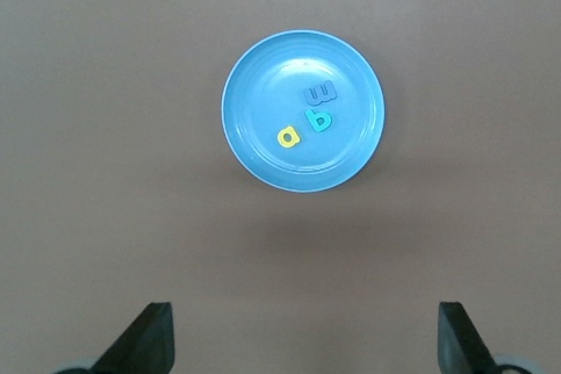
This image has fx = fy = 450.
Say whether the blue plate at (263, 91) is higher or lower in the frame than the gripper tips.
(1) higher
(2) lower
1
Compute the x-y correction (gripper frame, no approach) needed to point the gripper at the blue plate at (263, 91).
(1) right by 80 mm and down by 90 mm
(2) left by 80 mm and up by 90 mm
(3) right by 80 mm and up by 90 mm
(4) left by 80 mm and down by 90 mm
2
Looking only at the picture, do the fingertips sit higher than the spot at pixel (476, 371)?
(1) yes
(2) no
1
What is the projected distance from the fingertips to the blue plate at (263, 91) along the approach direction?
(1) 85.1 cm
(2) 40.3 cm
2
